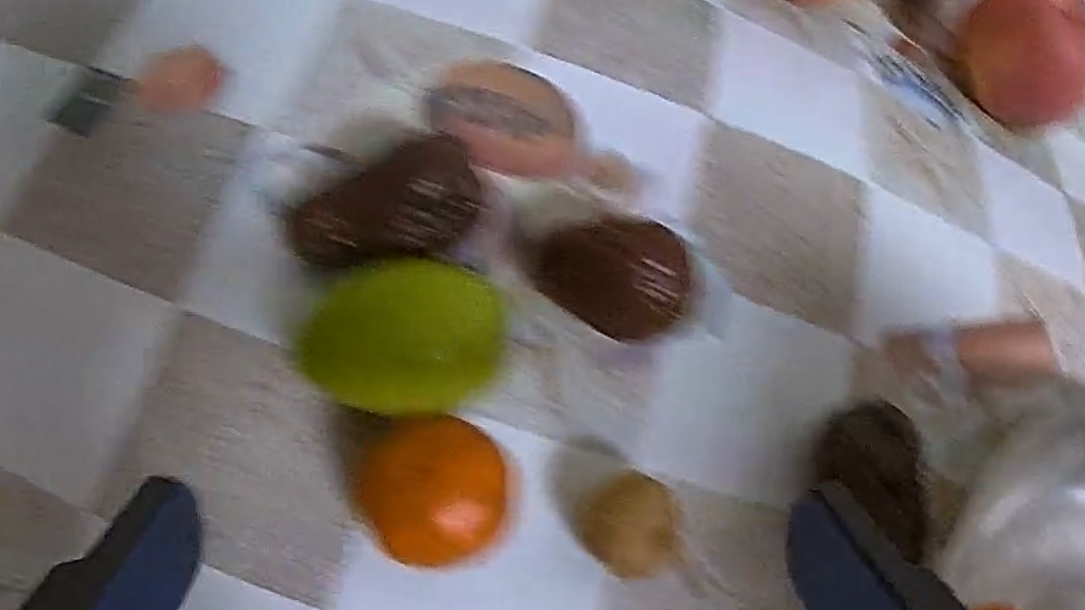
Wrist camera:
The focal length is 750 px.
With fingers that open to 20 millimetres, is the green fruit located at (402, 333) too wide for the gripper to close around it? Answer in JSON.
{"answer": true}
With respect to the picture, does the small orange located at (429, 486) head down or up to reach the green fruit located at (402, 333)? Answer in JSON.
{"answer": "up"}
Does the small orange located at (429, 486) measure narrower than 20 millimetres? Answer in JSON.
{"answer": false}
